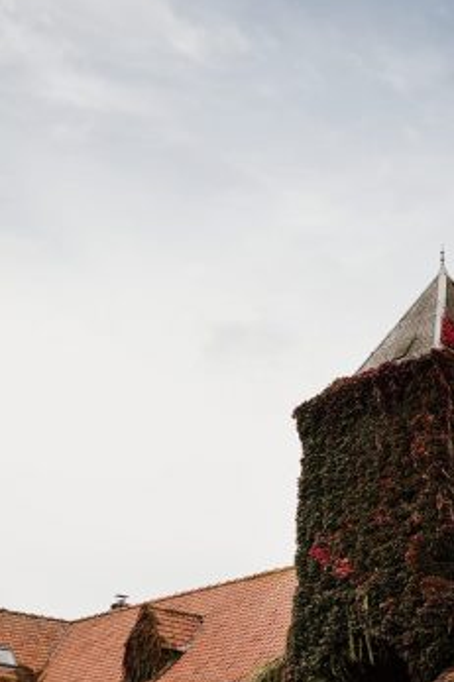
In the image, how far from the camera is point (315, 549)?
940 inches

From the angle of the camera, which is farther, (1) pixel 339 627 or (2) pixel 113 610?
(2) pixel 113 610

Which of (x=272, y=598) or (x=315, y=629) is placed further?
(x=272, y=598)

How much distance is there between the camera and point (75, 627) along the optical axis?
3940cm

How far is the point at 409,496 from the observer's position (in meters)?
22.1

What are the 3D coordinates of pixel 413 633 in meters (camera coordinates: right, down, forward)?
(3.64, 5.72, 20.18)

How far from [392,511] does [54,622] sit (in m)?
22.0

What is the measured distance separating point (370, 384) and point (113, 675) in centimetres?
1312

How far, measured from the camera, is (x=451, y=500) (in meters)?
21.4

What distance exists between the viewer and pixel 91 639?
119ft

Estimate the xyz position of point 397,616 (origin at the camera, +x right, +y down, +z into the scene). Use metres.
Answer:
(3.43, 5.52, 20.79)

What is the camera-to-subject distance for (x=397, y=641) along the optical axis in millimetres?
20584

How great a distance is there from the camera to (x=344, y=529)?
2329 cm

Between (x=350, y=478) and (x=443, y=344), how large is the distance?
370cm

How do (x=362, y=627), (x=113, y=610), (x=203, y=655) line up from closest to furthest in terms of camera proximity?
(x=362, y=627)
(x=203, y=655)
(x=113, y=610)

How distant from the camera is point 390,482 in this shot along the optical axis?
22.6 metres

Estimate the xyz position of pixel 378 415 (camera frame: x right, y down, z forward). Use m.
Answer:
(3.43, 1.70, 23.81)

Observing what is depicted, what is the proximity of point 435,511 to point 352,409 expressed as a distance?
3996 mm

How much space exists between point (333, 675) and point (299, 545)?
3.35 meters

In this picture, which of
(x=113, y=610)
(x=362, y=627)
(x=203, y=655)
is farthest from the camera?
(x=113, y=610)

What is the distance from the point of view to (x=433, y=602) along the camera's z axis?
65.9 feet

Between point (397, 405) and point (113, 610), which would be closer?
point (397, 405)

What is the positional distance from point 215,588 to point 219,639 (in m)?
4.26
